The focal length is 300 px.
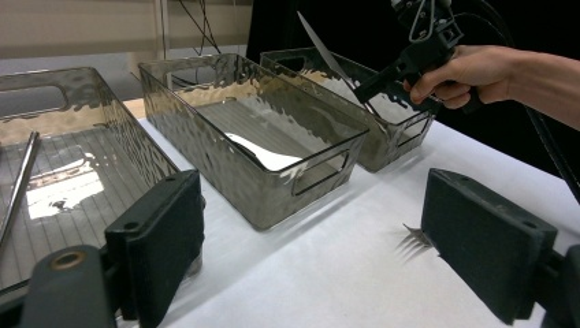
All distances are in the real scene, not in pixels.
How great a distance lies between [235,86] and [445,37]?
0.306 metres

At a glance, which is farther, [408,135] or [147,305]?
[408,135]

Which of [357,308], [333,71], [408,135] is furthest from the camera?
[333,71]

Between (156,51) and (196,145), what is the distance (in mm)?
1352

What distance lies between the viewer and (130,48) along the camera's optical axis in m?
1.363

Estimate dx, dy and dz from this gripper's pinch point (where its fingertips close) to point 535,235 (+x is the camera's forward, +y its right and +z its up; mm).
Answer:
(-53, 41, -7)

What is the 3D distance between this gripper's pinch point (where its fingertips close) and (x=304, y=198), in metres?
0.196

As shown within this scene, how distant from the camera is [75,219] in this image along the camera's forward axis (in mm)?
260

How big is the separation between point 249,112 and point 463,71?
29.4cm

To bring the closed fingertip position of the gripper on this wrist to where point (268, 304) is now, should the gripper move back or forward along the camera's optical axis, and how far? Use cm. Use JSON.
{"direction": "forward", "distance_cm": 11.8}

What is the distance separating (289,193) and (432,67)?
0.753 feet

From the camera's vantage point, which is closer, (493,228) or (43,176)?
(493,228)

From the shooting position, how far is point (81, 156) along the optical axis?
324 mm

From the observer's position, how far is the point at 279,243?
0.281m

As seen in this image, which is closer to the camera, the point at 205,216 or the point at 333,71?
the point at 205,216

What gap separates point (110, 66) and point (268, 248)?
4.763 ft

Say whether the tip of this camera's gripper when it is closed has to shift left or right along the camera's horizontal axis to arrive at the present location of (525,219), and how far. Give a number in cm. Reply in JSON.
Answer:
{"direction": "right", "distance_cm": 4.3}

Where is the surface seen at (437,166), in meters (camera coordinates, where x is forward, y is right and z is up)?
(0.442, 0.220, -0.003)

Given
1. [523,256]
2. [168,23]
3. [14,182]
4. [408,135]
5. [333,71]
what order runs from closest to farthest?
[523,256] < [14,182] < [408,135] < [333,71] < [168,23]

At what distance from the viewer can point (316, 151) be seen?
0.403m

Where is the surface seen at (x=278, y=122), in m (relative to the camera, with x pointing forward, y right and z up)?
(0.443, -0.017, 0.062)

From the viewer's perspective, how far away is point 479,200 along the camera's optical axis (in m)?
0.075

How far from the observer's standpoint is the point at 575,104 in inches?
11.27

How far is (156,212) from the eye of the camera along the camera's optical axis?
71 mm

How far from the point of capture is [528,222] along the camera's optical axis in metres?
0.065

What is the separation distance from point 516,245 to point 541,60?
1.090 feet

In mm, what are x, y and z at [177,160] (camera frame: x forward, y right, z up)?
(352, -134, 4)
